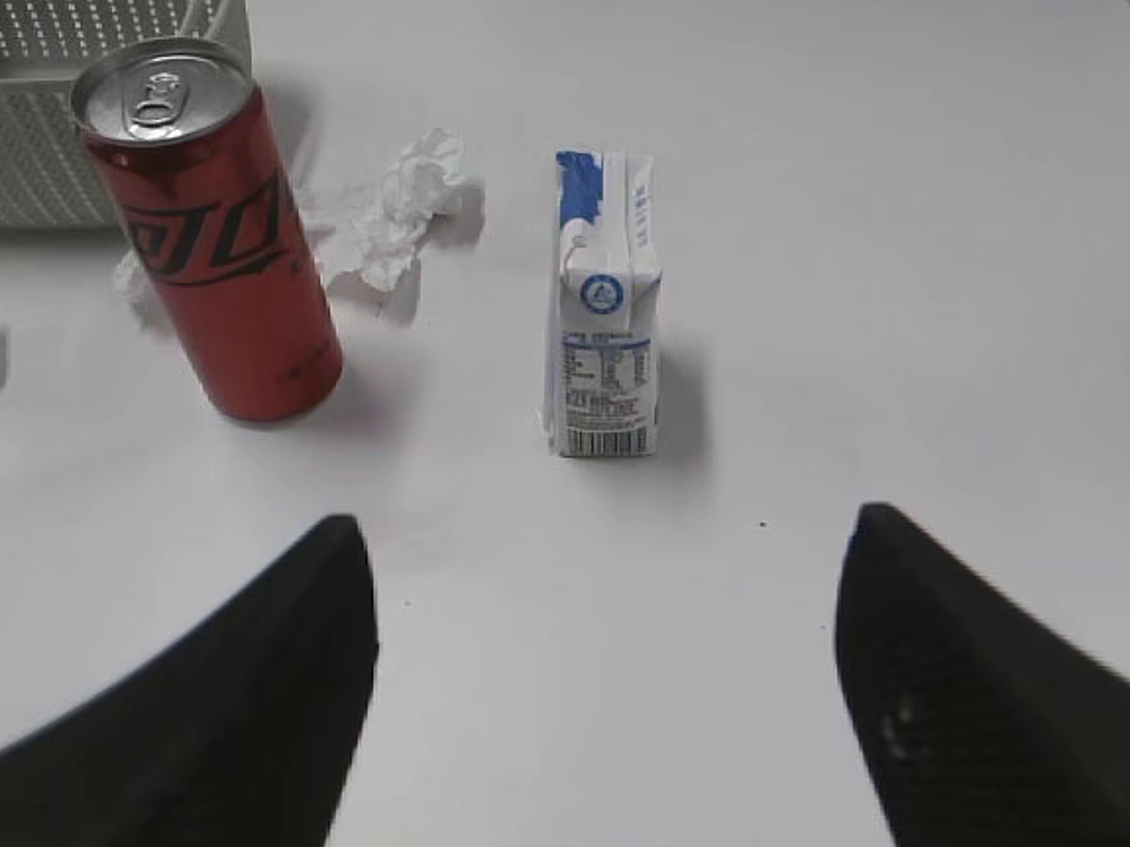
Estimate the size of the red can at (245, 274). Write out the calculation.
Actual size ≈ 14.5 cm
Edge pixels: (137, 43), (308, 408)
Apparent size = √((308 - 137)² + (408 - 43)²) = 403 px
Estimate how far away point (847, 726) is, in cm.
32.2
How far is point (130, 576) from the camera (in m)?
0.346
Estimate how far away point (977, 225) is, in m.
0.484
